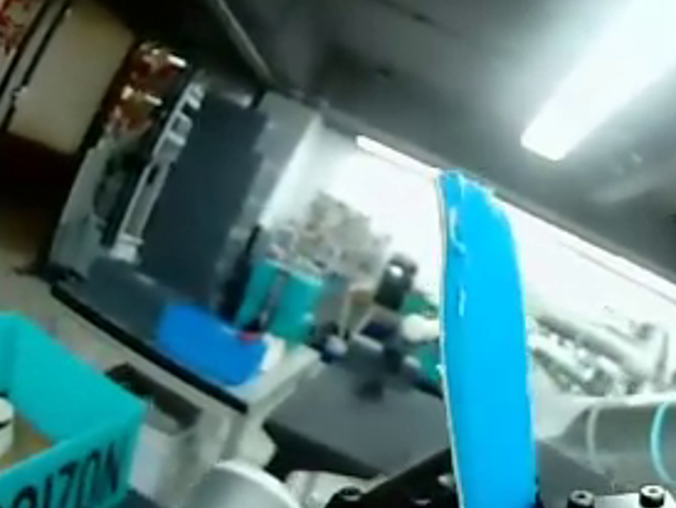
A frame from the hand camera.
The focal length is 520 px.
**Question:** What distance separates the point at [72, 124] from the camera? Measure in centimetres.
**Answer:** 379.9 centimetres.

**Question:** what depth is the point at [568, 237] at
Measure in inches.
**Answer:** About 226.7 inches.

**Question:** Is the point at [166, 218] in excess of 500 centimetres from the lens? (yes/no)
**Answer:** No

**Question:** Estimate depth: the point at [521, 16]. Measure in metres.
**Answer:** Estimated at 3.575 metres.

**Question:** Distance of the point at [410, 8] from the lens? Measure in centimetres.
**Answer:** The point at [410, 8] sits about 439.5 centimetres away.

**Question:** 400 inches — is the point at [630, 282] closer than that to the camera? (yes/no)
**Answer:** Yes

